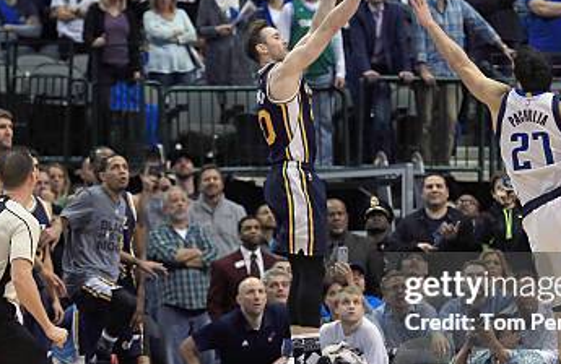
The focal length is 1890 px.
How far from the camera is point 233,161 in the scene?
19.6m

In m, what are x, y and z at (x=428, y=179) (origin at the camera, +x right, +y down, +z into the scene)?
(1.38, -0.02, 17.55)

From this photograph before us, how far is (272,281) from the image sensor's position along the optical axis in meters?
16.2

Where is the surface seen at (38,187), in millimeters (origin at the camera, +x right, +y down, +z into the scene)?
(-2078, 49, 16221)

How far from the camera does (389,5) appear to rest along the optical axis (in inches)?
773

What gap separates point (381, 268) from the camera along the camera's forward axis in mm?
17254

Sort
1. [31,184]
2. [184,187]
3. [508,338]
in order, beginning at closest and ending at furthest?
1. [31,184]
2. [508,338]
3. [184,187]

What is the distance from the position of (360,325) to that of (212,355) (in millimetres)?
2213

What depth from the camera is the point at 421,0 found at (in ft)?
43.5

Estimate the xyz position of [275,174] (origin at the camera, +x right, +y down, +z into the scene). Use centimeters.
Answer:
(-4, -5, 1368)

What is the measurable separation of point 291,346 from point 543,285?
6.63ft

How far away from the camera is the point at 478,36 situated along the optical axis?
19915 millimetres

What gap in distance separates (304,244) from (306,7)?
6.06 meters

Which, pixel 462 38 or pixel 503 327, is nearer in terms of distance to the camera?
pixel 503 327

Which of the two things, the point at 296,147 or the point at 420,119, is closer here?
the point at 296,147

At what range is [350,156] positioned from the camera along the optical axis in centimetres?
1936

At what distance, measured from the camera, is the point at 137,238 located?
52.4 feet

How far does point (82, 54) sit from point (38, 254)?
6145mm

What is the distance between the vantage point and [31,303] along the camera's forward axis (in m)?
11.1

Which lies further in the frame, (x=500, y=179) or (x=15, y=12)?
(x=15, y=12)

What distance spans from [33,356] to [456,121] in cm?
883

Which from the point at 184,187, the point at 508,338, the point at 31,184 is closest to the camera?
the point at 31,184

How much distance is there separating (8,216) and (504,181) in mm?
7147
